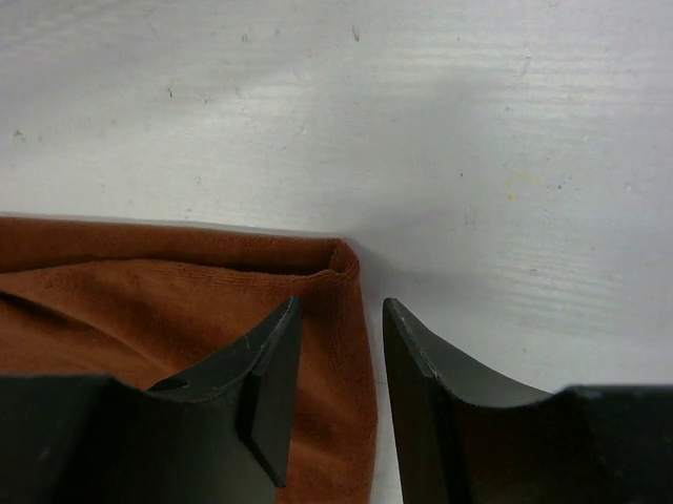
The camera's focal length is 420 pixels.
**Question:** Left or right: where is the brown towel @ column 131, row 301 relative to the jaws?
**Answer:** left

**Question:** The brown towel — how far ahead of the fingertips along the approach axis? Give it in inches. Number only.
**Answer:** 1.1

